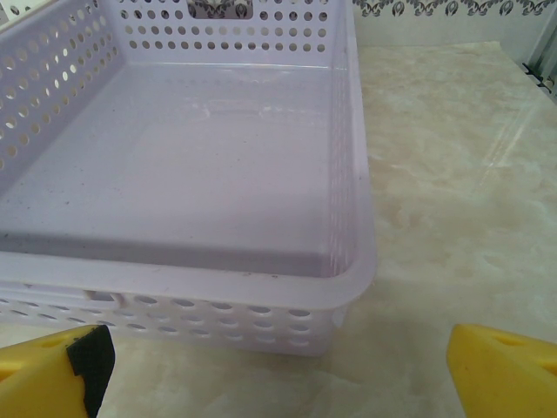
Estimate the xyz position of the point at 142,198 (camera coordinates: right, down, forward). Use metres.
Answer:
(-0.097, -0.010, 0.242)

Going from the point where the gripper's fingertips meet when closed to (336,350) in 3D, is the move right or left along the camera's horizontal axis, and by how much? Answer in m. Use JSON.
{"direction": "right", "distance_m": 0.028}

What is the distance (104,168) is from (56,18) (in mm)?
143

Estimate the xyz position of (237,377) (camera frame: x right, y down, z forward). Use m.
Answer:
(-0.020, 0.078, 0.161)

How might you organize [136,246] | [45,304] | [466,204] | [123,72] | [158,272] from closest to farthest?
[158,272] < [45,304] < [136,246] < [466,204] < [123,72]

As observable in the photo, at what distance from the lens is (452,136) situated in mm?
286

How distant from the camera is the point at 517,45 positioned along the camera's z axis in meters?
0.406

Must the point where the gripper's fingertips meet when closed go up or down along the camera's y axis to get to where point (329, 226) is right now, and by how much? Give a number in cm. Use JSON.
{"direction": "up", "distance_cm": 2.7}

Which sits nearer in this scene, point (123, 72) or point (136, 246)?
point (136, 246)

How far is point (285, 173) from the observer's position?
25.4cm

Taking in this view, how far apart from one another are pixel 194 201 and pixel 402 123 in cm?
19.3

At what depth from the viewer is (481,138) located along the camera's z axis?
0.283 m

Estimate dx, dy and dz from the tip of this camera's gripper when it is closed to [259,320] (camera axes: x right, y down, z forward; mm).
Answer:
(-8, 6, 39)

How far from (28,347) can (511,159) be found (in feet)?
1.022

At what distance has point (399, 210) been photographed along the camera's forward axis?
0.231 m

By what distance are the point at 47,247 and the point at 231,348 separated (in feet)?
0.453

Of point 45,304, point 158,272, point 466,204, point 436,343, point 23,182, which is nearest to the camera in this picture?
point 158,272

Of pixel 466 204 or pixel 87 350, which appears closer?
pixel 87 350

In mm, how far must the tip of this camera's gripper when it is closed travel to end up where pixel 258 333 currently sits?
55

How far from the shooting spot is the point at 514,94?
0.330 meters

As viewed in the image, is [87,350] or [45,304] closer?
[87,350]

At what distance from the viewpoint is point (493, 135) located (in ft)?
0.938

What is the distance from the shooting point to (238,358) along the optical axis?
167 mm

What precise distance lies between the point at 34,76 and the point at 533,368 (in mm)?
349

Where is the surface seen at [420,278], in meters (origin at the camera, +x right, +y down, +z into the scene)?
(0.081, 0.037, 0.195)

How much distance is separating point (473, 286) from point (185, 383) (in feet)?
0.526

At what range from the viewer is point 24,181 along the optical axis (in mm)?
256
